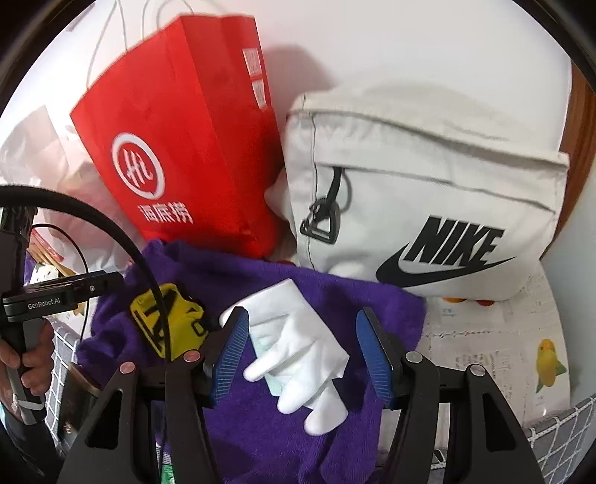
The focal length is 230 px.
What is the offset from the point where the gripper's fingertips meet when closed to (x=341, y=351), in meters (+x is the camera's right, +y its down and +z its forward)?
(0.027, 0.034, 0.024)

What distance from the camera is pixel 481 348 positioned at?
0.550 ft

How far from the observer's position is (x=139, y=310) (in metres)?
0.220

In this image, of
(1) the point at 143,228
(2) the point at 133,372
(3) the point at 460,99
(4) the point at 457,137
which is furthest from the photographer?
(1) the point at 143,228

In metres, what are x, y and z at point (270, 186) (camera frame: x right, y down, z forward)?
(-0.035, -0.073, 0.242)

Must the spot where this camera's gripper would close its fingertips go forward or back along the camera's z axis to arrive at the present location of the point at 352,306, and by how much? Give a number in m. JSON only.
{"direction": "forward", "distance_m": 0.071}

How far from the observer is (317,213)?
192mm

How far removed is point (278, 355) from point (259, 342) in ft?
0.068

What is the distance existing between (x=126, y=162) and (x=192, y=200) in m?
0.096

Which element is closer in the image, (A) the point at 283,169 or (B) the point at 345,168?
(B) the point at 345,168

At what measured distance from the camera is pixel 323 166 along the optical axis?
0.582 feet

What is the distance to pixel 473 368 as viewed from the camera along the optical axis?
0.060m

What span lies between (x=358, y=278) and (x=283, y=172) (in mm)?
134

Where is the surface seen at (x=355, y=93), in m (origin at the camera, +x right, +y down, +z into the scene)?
(0.043, -0.130, 0.150)

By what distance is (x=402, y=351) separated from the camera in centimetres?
7.7

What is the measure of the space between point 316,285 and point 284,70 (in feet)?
0.808

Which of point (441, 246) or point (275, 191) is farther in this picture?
point (275, 191)

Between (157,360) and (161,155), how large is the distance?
213 millimetres

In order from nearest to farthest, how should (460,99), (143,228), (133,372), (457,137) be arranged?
1. (133,372)
2. (457,137)
3. (460,99)
4. (143,228)

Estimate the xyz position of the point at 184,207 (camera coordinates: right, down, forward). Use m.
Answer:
(-0.122, -0.047, 0.212)

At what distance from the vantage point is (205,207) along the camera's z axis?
8.16 inches

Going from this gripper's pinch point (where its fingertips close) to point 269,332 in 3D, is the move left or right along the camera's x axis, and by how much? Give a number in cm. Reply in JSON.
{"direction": "left", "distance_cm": 2.7}

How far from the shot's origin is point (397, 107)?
0.143 metres

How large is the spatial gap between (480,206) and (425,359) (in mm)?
145

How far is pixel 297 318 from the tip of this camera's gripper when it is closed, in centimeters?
3.4

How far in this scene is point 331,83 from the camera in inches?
8.37

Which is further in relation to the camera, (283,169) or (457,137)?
(283,169)
